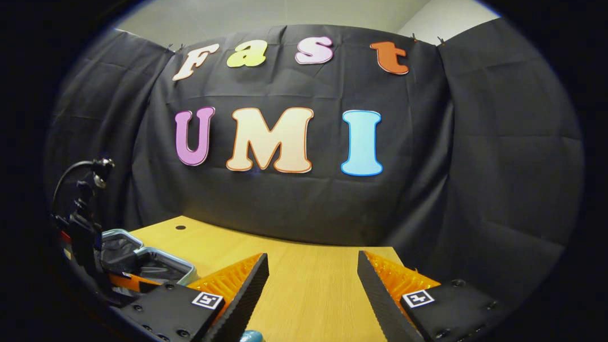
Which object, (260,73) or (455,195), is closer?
(455,195)

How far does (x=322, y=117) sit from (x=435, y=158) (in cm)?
56.9

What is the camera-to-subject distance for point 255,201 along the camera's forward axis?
0.76 m

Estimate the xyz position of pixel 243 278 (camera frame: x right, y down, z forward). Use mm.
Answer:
(-44, 86, 103)

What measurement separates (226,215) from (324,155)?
0.54 metres

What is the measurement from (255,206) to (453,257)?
0.99 m

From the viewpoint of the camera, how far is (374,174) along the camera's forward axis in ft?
2.33

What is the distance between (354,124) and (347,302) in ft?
2.42

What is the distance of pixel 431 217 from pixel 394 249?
0.26 m

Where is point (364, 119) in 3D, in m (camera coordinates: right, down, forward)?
(0.255, -0.250, 0.721)

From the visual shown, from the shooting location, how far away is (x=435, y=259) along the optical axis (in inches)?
26.30

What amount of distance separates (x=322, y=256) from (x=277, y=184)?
14.87 inches

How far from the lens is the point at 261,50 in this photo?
77.6cm

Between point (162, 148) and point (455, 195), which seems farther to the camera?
point (162, 148)

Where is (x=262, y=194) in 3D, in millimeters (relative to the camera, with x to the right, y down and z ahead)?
(-176, 113, 757)

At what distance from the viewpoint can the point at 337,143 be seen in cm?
73.6

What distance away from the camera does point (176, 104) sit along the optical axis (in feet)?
2.60

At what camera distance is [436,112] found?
666 millimetres

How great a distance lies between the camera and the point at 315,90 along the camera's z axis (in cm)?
75.7

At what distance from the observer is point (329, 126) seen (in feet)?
2.44

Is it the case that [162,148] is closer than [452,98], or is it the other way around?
[452,98]
